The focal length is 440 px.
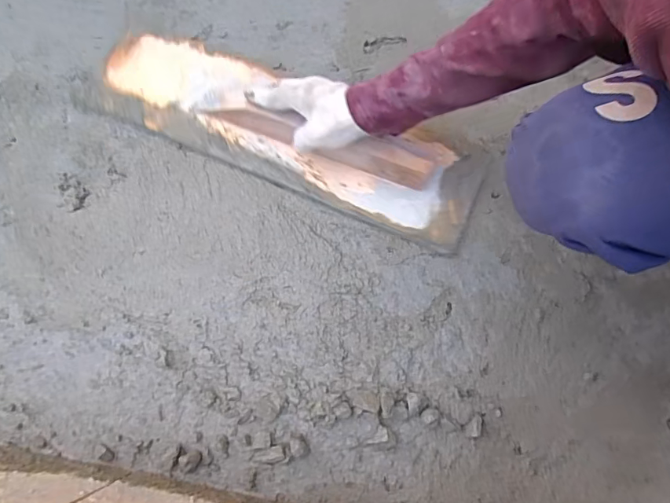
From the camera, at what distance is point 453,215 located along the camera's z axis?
1.869 feet

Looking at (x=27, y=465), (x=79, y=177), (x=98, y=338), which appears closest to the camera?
(x=27, y=465)

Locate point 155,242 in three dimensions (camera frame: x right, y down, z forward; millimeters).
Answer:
(-237, -12, 577)

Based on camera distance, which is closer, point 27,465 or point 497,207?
point 27,465

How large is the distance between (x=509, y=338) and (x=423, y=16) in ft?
1.605

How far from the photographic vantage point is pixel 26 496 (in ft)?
1.247

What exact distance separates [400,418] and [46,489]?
0.360m

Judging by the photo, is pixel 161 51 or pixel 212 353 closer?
pixel 212 353

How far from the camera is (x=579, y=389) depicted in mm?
520

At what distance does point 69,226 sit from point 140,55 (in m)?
0.268

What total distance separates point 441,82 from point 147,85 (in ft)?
1.389

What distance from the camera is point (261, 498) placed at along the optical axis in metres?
0.485

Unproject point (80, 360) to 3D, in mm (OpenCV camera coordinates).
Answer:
(-313, 134, 537)

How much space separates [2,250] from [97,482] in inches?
13.20

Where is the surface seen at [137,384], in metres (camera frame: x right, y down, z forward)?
(-0.239, 0.161, 0.529)

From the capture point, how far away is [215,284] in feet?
1.833

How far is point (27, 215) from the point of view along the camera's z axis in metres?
0.587

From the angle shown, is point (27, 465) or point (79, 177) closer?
point (27, 465)

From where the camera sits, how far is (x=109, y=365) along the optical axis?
534mm

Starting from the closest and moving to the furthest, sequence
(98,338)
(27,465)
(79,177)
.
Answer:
(27,465)
(98,338)
(79,177)

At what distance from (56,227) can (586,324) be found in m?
0.694

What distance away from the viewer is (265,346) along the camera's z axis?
53.9cm

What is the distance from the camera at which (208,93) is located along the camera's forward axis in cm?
62.3
